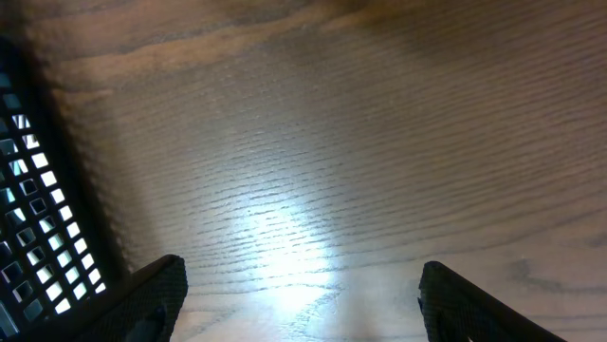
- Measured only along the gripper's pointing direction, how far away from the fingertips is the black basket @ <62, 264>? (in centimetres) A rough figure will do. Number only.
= 7
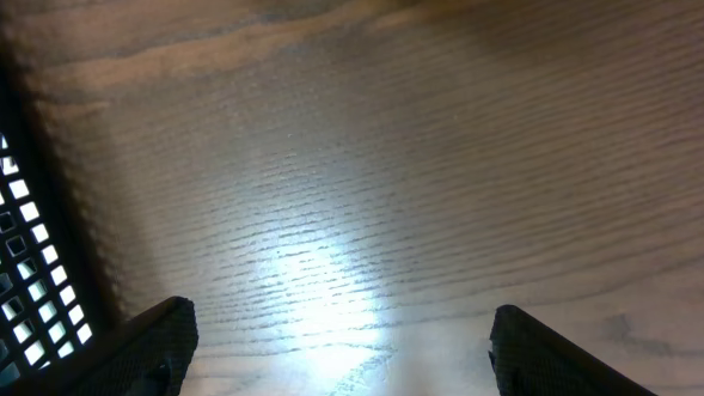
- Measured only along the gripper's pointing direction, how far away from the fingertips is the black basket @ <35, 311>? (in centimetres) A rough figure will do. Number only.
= 7
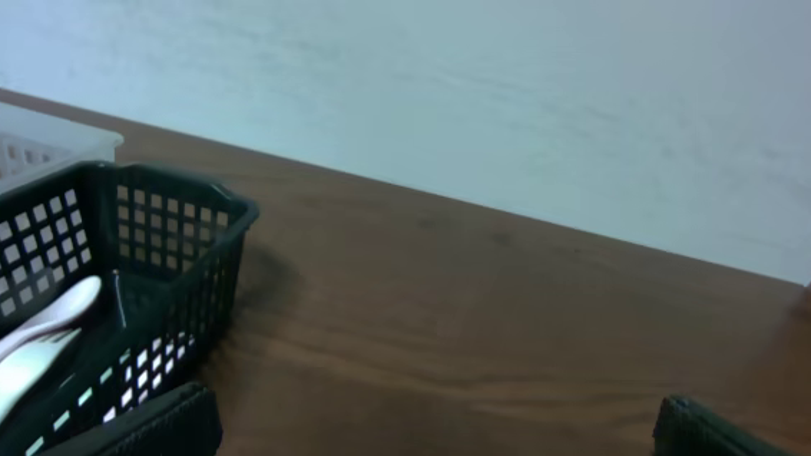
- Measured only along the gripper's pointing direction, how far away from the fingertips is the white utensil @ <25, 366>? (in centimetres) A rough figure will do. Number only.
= 14
